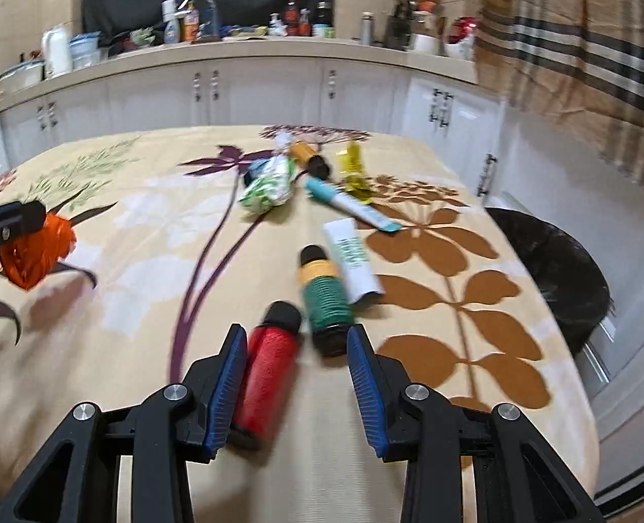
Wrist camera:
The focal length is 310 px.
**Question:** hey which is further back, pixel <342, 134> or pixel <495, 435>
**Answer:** pixel <342, 134>

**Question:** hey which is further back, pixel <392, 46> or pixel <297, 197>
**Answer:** pixel <392, 46>

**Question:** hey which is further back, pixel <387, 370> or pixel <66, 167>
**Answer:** pixel <66, 167>

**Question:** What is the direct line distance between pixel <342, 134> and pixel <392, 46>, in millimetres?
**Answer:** 1212 mm

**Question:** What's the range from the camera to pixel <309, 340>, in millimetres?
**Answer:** 155 mm

